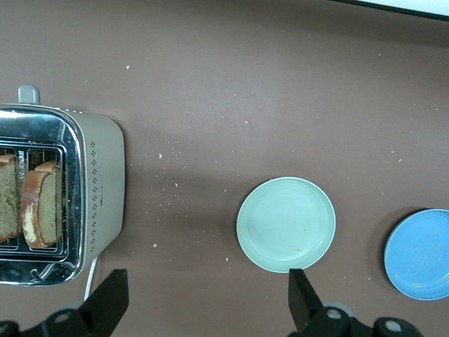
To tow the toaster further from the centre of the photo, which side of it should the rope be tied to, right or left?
left

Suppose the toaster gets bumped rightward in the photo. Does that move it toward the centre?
yes

